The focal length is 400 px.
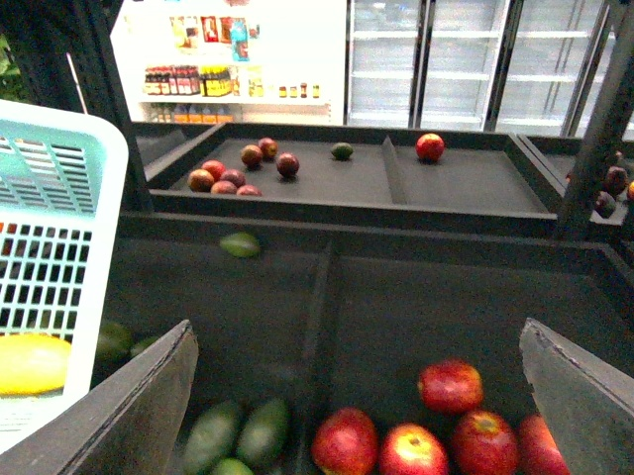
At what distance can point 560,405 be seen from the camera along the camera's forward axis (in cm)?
8.4

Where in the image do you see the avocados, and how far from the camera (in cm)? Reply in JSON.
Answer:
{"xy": [264, 434], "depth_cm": 49.2}

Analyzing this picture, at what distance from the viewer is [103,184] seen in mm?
343

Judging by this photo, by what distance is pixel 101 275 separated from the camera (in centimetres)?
32.6

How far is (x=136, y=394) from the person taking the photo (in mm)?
74

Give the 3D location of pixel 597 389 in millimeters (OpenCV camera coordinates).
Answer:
(53, 28, 73)

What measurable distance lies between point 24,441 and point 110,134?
1.145 ft

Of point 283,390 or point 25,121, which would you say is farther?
point 283,390

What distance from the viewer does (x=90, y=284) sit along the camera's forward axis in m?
0.324

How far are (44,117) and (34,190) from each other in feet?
0.456

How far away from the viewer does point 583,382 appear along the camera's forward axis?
3.02 inches

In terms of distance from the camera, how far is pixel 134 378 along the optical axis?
7.6 cm

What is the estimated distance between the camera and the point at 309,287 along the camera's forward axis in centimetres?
82.6

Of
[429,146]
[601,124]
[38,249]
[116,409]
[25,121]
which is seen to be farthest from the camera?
[429,146]

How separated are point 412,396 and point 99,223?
492 mm

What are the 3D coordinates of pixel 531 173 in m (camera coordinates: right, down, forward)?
(0.561, -0.180, 1.029)

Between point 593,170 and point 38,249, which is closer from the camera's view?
point 38,249

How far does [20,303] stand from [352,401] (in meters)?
0.458
